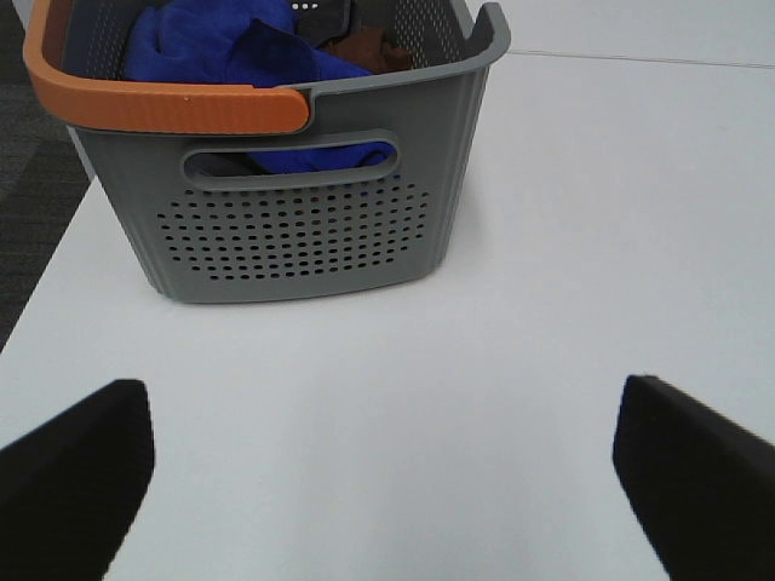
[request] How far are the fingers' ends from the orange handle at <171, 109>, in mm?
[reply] Estimated at 230 mm.
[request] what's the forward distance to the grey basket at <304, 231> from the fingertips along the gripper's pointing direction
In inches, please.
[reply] Looks like 10.6 in.
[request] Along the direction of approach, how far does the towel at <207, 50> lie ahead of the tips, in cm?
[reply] About 42.1 cm.
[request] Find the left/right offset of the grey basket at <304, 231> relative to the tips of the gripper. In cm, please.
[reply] It comes to 4.8 cm to the left.
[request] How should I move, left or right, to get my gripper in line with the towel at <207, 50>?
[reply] For the towel at <207, 50>, it's left.
